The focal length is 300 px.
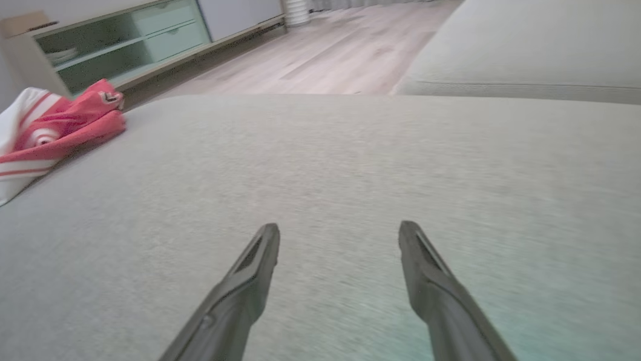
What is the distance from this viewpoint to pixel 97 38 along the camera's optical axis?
1.85 metres

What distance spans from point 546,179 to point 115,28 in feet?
7.85

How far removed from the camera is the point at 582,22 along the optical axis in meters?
0.46

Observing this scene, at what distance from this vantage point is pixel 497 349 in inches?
2.21

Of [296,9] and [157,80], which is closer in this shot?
[157,80]

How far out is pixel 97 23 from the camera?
1.85 m

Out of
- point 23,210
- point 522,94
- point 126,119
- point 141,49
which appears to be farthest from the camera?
point 141,49

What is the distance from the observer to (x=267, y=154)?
25.7cm

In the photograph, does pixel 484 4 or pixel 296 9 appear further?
pixel 296 9

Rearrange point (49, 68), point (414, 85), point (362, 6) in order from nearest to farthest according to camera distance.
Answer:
point (414, 85)
point (49, 68)
point (362, 6)

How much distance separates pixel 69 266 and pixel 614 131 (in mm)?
391

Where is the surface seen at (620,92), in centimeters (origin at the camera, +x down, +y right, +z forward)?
(-11.1, 37.3, 34.9)

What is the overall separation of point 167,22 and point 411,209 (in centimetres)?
230.2

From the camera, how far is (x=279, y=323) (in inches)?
5.15

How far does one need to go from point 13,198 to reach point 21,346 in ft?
0.75

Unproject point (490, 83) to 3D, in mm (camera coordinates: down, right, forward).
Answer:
(-138, 244, 426)

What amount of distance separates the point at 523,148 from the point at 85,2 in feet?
8.19

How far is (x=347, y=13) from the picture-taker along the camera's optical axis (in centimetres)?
334.1

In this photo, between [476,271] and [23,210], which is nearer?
[476,271]

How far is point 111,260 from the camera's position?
19.3cm

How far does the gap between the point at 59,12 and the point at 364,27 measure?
204.1 cm

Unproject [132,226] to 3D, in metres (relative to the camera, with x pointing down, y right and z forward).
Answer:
(0.033, -0.135, 0.216)

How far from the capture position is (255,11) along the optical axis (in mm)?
2573
